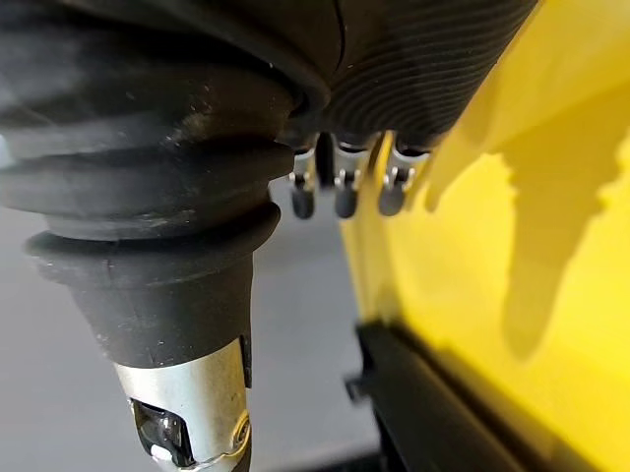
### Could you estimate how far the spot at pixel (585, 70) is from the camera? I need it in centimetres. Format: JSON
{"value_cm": 9.9}

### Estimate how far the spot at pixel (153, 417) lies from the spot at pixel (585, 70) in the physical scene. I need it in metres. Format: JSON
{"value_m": 0.173}

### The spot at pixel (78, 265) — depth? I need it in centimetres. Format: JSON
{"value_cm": 5.4}

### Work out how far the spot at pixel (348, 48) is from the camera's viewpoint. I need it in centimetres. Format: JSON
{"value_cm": 6.2}

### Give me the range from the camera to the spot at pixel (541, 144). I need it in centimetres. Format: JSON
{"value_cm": 11.7}

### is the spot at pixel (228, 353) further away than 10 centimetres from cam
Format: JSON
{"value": false}

